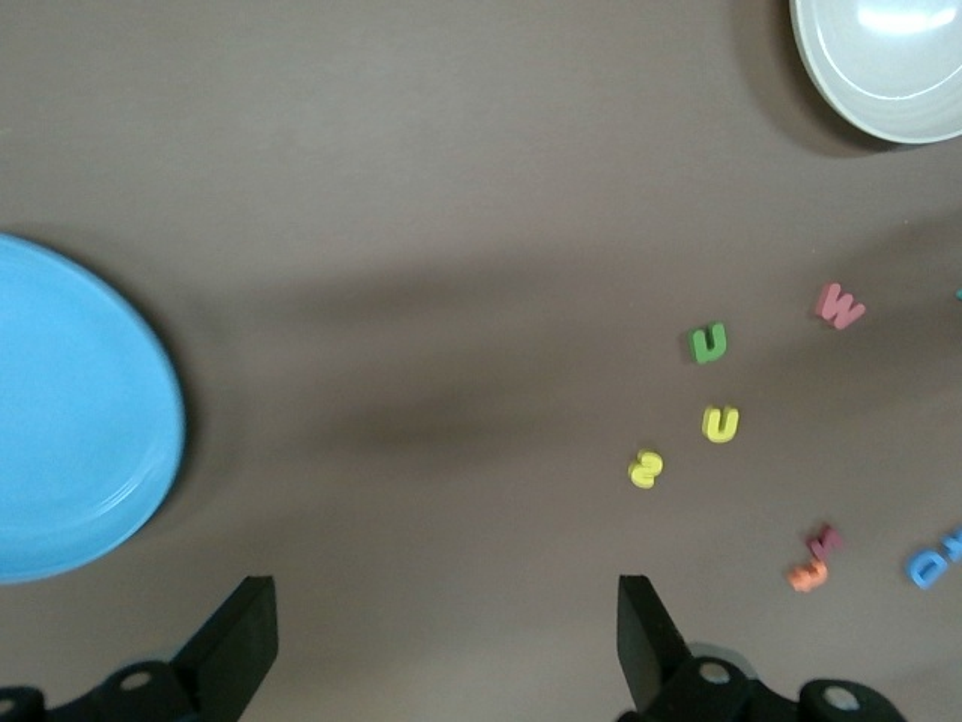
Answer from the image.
Distance the end effector must still advance to come level with the blue plate located at column 75, row 429 in millimeters? Use a full sentence. Answer: The remaining forward travel before the fingers are even with the blue plate located at column 75, row 429 is 170 mm.
In the wrist camera image, what side-to-side and up-down translation aligns the tool tip with the blue plate located at column 75, row 429 in millimeters? Use a full sentence. Answer: Lining up the fingers on the blue plate located at column 75, row 429 means moving them 227 mm left and 12 mm up.
